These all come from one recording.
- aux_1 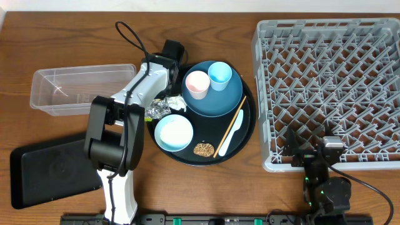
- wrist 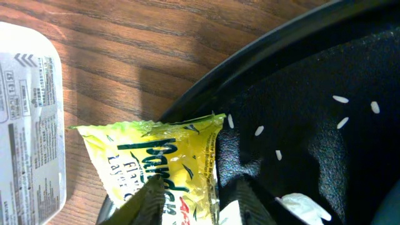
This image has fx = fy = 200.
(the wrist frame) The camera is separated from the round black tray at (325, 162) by 100 mm.
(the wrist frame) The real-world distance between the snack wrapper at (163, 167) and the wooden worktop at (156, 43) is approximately 61 mm.
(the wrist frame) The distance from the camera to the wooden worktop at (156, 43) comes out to 103 mm.
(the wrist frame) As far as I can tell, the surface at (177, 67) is 104 mm from the camera.
